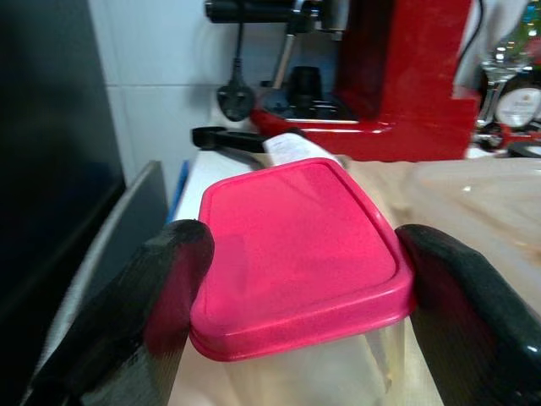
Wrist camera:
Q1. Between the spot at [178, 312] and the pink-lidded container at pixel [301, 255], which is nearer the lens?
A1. The spot at [178, 312]

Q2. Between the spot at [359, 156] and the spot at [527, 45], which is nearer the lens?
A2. The spot at [359, 156]

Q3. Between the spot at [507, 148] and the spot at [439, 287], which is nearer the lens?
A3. The spot at [439, 287]

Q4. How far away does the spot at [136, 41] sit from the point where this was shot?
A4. 47.6 centimetres

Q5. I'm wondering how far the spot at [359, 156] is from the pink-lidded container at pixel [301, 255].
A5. 28.8 centimetres

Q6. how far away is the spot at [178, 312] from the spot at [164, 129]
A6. 51.0 centimetres

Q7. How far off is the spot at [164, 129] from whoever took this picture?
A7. 54.3 centimetres

